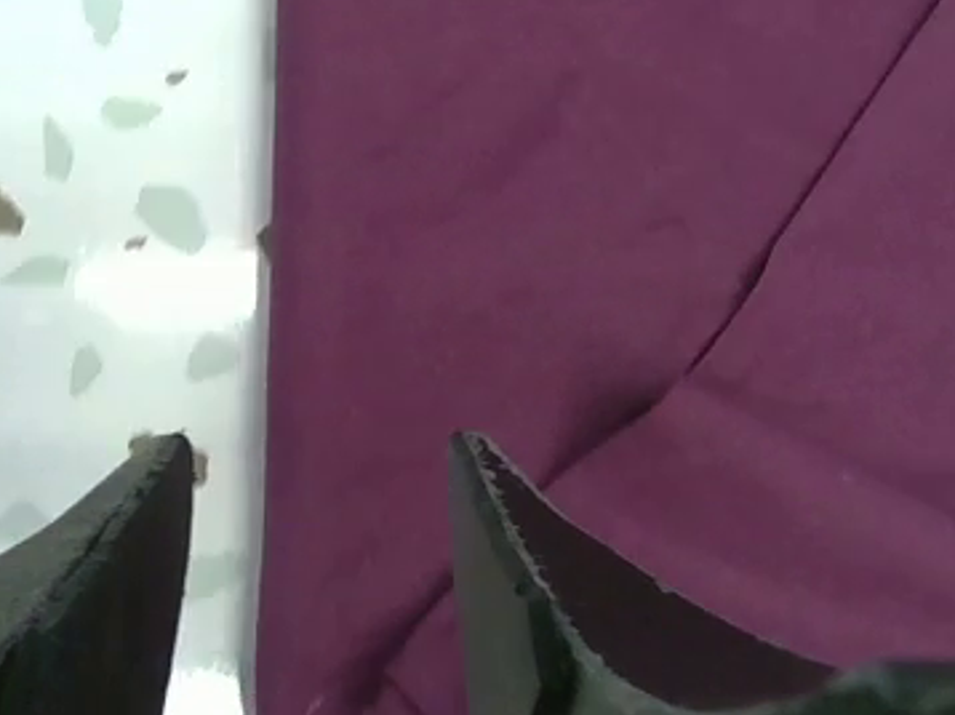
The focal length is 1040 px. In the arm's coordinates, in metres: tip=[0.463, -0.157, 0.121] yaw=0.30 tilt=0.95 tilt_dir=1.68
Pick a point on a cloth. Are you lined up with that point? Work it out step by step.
Cloth: pixel (710, 153)
Where the gripper would land if lowered straight down: (222, 413)
Offset right in the picture ≈ 0.135 m
Offset up in the picture ≈ 0.071 m
Picture right, in the arm's axes = (cos(yaw), sin(yaw)) = (cos(0.30), sin(0.30)) = (0.955, 0.296)
Picture up, in the arm's axes = (-sin(yaw), cos(yaw)) = (-0.296, 0.955)
Move = offset right × picture right + offset up × picture up = 0.135 × (0.955, 0.296) + 0.071 × (-0.296, 0.955) = (0.108, 0.108) m
New position = tip + move = (0.463, -0.157) + (0.108, 0.108) = (0.571, -0.049) m
Length of the move = √(0.108² + 0.108²) = 0.153 m
Lined up (within 0.02 m)? 0.153 ≥ 0.02, so no
